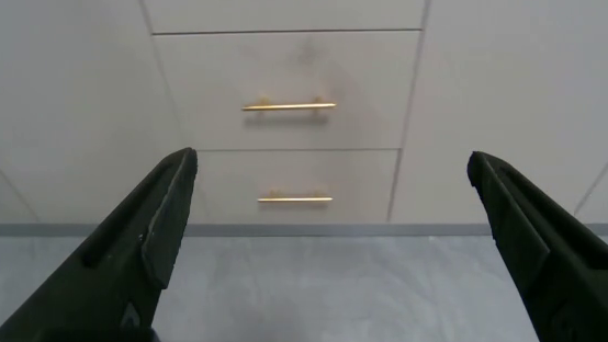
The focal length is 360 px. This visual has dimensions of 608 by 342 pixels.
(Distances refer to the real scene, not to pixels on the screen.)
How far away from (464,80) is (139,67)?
0.513 metres

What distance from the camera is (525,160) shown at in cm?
65.8

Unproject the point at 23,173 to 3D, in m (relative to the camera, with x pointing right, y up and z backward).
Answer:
(-0.590, -0.006, -0.763)

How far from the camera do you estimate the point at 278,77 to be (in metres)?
0.571

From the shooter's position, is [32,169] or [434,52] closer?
[434,52]

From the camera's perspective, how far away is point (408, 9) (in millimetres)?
485

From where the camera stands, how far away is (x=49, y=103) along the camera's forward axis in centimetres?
63.6

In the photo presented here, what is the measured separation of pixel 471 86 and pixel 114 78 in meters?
0.575

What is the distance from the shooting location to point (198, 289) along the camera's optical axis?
0.826 metres

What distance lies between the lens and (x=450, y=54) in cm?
52.6

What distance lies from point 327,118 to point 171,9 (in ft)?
0.949

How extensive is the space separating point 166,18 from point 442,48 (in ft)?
1.324

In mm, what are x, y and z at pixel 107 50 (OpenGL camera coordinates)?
(-305, 186, -559)

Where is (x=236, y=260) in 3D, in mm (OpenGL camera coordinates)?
(-162, -217, -876)

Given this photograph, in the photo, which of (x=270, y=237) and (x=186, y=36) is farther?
(x=270, y=237)

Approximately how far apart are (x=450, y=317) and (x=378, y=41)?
0.588m

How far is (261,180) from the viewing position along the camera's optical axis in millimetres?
738

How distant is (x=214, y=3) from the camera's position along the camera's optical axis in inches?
19.67

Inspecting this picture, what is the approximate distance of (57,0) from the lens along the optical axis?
51.0 centimetres

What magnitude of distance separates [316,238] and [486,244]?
42.1cm
